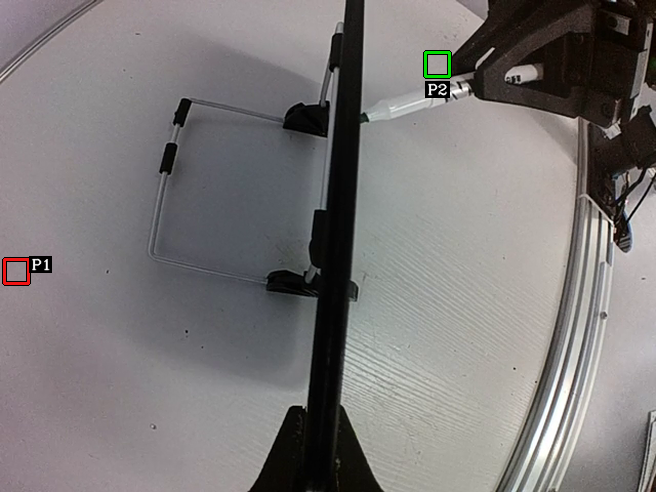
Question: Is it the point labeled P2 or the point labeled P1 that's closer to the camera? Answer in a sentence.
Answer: That would be the point labeled P1.

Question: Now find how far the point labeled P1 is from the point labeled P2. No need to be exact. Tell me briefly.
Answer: Close to 54 centimeters.

